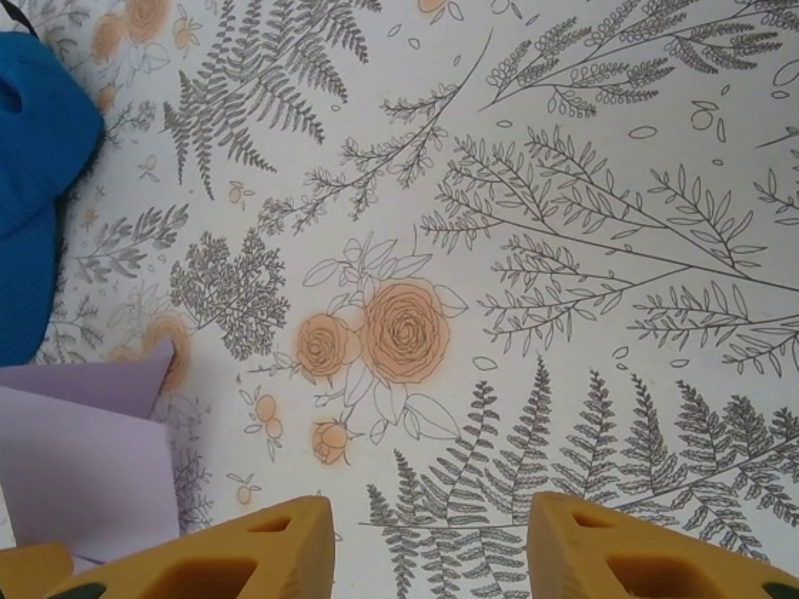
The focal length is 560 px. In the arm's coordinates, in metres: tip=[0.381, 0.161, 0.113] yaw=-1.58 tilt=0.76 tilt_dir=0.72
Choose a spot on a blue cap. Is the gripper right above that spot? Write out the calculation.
Blue cap: pixel (34, 120)
Going straight down, the gripper lands at: (598, 448)
Offset right in the picture ≈ -0.279 m
Offset up in the picture ≈ 0.157 m
Picture right, in the arm's axes = (cos(yaw), sin(yaw)) = (cos(-1.58), sin(-1.58)) = (-0.009, -1.000)
Picture up, in the arm's axes = (-sin(yaw), cos(yaw)) = (1.000, -0.009)
Move = offset right × picture right + offset up × picture up = -0.279 × (-0.009, -1.000) + 0.157 × (1.000, -0.009) = (0.160, 0.278) m
New position = tip + move = (0.381, 0.161) + (0.160, 0.278) = (0.541, 0.439) m
Length of the move = √(0.160² + 0.278²) = 0.321 m
Lined up (within 0.02 m)? 0.321 ≥ 0.02, so no
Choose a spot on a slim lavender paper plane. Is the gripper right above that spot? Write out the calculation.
Slim lavender paper plane: pixel (79, 451)
Going straight down, the gripper lands at: (598, 448)
Offset right in the picture ≈ -0.228 m
Offset up in the picture ≈ -0.013 m
Picture right, in the arm's axes = (cos(yaw), sin(yaw)) = (cos(-1.58), sin(-1.58)) = (-0.009, -1.000)
Picture up, in the arm's axes = (-sin(yaw), cos(yaw)) = (1.000, -0.009)
Move = offset right × picture right + offset up × picture up = -0.228 × (-0.009, -1.000) + (-0.013) × (1.000, -0.009) = (-0.011, 0.228) m
New position = tip + move = (0.381, 0.161) + (-0.011, 0.228) = (0.370, 0.389) m
Length of the move = √((-0.011)² + 0.228²) = 0.228 m
Lined up (within 0.02 m)? 0.228 ≥ 0.02, so no
